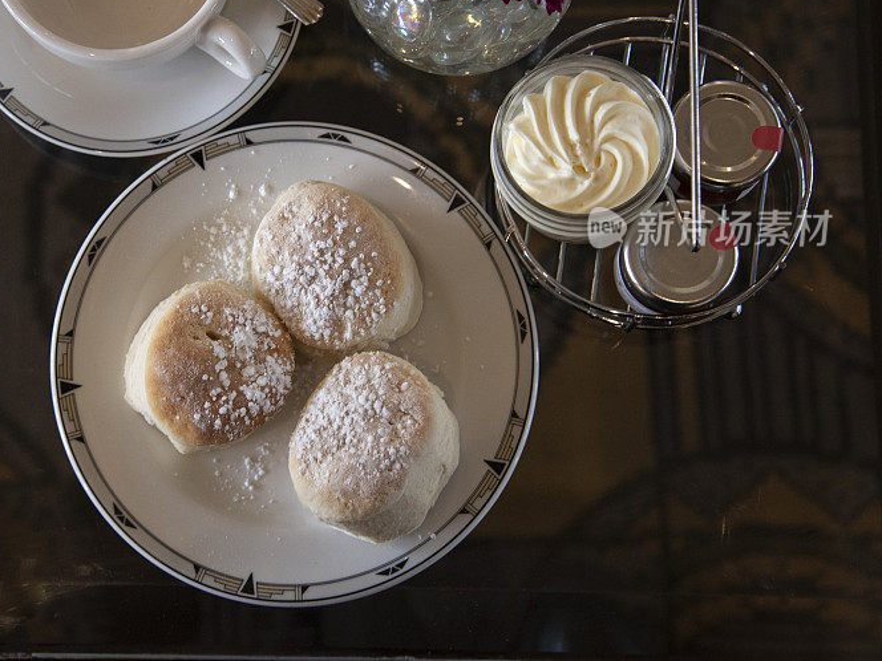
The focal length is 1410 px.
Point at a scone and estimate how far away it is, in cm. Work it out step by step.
Location: (373, 447)
Edges: (355, 535), (392, 356)
Apparent span = √((392 − 355)² + (535 − 356)²) = 183 px
True span ≈ 6.9 cm
Distance from the camera = focal length × true span / apparent span = 1410 × 6.9 / 183 = 53.2 cm
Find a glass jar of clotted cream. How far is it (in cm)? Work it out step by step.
Location: (582, 145)
Edges: (500, 193), (663, 96)
Apparent span = √((663 − 500)² + (193 − 96)²) = 190 px
True span ≈ 7.1 cm
Distance from the camera = focal length × true span / apparent span = 1410 × 7.1 / 190 = 52.7 cm
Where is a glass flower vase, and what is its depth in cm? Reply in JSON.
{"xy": [433, 4], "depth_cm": 52.5}
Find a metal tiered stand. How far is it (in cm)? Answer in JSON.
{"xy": [768, 197], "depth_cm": 58.0}
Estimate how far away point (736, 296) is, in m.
0.571
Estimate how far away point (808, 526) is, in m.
0.566
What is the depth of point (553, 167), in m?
0.527
